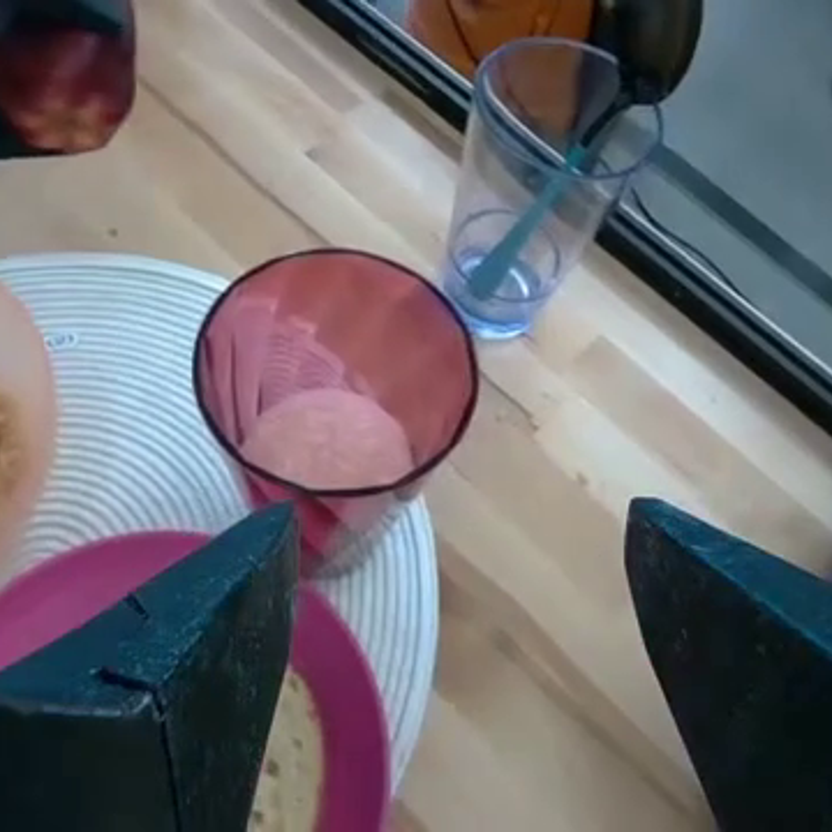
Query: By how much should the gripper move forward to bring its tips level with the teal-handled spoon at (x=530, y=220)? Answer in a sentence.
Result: Depth-wise, along the approach, the teal-handled spoon at (x=530, y=220) lies in front of the fingers by 0.262 m.
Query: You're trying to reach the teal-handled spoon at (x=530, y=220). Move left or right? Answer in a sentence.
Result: Compared with the jaws, the teal-handled spoon at (x=530, y=220) is off to the right.
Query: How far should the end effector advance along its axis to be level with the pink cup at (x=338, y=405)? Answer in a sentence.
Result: In the gripper's forward direction, the gap from the tips to the pink cup at (x=338, y=405) measures 0.218 m.
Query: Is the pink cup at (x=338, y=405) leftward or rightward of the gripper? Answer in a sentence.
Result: The pink cup at (x=338, y=405) lies to the gripper's left.
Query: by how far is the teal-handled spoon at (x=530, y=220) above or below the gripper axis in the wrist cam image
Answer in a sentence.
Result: In the eye-in-hand camera, the up/down gap between the gripper's aim and the teal-handled spoon at (x=530, y=220) is 0.017 m up.
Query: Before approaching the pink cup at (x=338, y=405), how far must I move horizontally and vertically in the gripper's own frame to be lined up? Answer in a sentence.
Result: The alignment correction needed for the pink cup at (x=338, y=405) in the end effector's frame is 0.038 m left and 0.057 m down.
